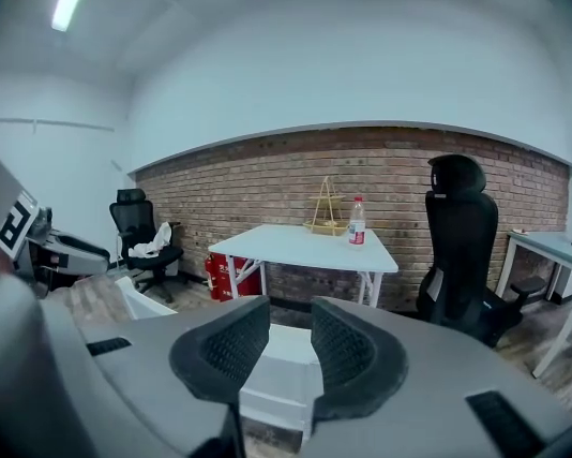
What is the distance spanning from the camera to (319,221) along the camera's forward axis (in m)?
1.080

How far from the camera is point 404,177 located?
876mm

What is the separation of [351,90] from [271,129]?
0.568m

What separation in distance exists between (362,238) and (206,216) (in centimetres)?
138.9

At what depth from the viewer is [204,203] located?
145.8 cm

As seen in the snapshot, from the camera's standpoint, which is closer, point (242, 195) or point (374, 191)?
point (374, 191)

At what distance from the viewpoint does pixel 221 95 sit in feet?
3.365

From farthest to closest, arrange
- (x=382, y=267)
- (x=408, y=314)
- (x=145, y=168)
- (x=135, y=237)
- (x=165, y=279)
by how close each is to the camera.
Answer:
(x=145, y=168) > (x=165, y=279) > (x=135, y=237) > (x=408, y=314) > (x=382, y=267)

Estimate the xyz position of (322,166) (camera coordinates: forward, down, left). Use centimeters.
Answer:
(103.9, -42.0, -25.1)

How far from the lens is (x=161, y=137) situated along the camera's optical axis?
1.357 m

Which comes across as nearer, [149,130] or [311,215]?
[311,215]

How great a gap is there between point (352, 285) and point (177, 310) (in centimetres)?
149.7

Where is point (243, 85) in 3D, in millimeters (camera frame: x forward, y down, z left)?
(948, -1077, 322)

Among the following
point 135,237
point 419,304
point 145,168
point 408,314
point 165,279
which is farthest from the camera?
point 145,168

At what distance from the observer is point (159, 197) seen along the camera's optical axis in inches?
68.04

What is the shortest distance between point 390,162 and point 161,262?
2.009 meters

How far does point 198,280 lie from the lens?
1687mm

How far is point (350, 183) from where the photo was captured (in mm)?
1003

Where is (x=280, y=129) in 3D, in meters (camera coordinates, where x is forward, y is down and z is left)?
(0.959, -0.655, 0.039)

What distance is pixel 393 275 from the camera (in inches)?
40.19

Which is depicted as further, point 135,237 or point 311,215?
point 135,237

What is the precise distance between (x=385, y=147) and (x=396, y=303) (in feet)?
3.671

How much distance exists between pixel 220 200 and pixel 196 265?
2.750 ft
